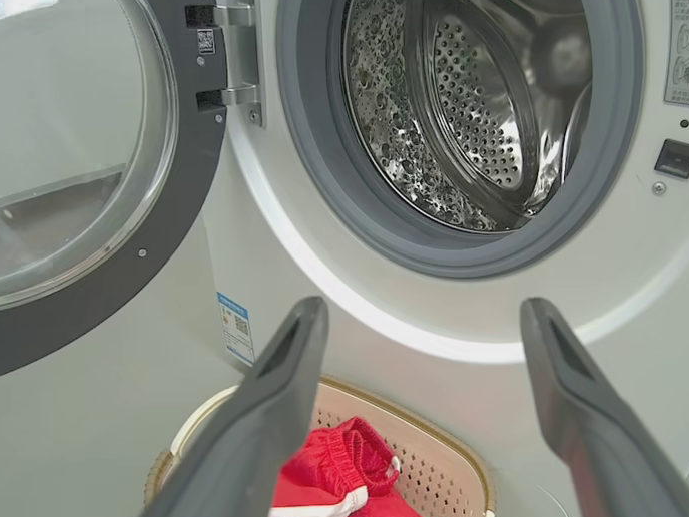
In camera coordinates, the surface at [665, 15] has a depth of 23 centimetres.
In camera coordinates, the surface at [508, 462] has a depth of 41 centimetres.
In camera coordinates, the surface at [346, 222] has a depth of 45 centimetres.
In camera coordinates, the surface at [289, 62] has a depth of 42 centimetres.
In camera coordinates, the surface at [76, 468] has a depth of 56 centimetres.
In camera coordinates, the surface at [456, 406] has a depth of 42 centimetres.
